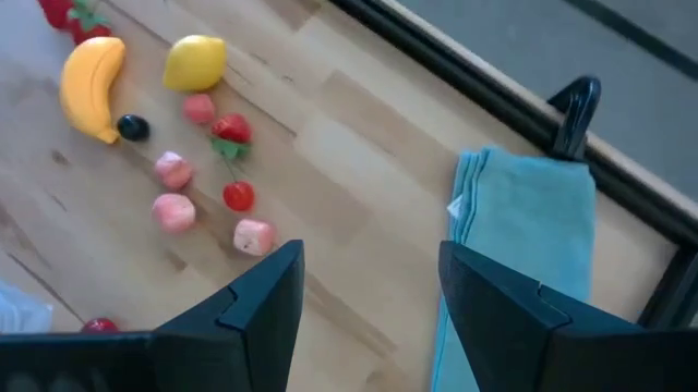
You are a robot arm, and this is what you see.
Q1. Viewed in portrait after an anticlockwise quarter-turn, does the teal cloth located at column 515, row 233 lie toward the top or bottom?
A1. top

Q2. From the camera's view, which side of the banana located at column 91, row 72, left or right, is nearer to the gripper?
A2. right

